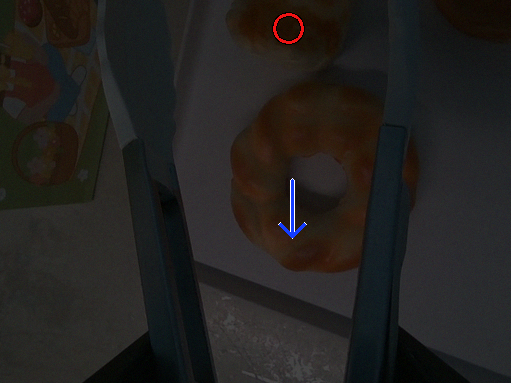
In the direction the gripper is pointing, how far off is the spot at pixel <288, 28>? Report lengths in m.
0.126 m
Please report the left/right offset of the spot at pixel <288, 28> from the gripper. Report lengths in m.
Right by 0.006 m
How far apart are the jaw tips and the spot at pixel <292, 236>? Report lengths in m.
0.108 m
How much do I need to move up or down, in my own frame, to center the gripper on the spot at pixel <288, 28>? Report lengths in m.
Up by 0.074 m
